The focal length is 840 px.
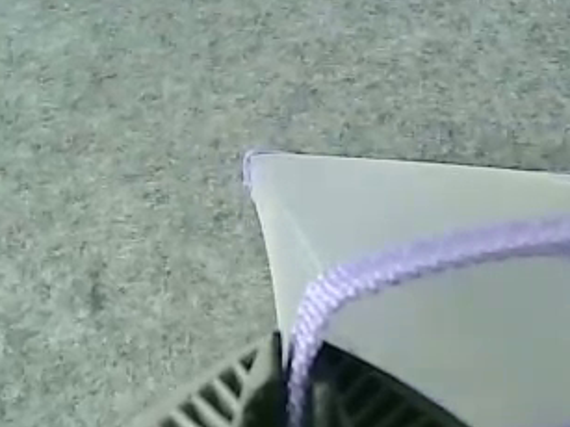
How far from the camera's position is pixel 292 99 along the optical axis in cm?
36.0

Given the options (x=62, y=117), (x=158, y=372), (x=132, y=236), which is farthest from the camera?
(x=62, y=117)

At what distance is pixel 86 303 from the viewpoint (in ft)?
1.069

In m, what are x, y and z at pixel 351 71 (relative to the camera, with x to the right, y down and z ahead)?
(0.029, -0.062, 0.364)

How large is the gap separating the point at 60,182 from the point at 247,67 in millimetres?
93

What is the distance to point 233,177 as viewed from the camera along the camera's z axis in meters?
0.346

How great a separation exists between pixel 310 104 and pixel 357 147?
2.9 centimetres

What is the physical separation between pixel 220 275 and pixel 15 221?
0.087 m

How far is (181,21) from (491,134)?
0.491 feet

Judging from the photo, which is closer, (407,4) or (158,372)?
(158,372)

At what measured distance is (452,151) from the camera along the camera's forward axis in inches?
13.41

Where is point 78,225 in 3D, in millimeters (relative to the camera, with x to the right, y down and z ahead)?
(-82, 5, 342)

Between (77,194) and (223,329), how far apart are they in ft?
0.285

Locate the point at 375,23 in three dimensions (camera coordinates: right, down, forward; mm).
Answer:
(41, -85, 375)

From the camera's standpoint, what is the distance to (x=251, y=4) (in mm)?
387

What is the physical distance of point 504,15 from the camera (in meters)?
0.370

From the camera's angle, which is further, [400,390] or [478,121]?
[478,121]

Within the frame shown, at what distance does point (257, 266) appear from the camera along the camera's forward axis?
0.325m

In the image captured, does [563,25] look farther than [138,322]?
Yes

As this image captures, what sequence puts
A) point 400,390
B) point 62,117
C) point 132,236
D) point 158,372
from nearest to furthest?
point 400,390, point 158,372, point 132,236, point 62,117

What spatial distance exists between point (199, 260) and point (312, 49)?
110 millimetres

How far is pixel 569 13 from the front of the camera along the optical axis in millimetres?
367

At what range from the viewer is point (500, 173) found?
1.043 feet
